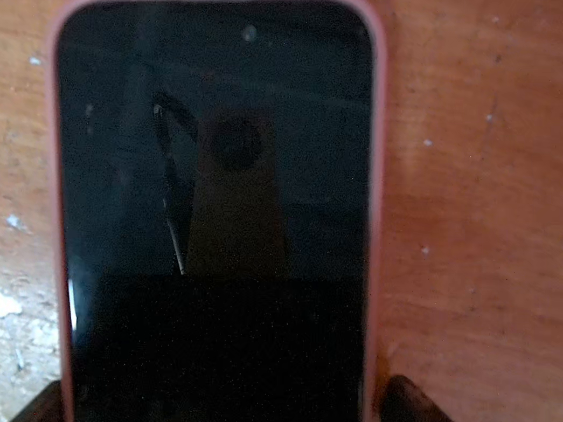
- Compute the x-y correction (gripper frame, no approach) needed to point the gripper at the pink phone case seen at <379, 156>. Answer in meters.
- right: 0.036m, up: 0.056m
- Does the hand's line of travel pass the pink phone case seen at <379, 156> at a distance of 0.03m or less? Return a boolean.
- false
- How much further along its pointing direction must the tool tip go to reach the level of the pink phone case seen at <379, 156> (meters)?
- 0.016m
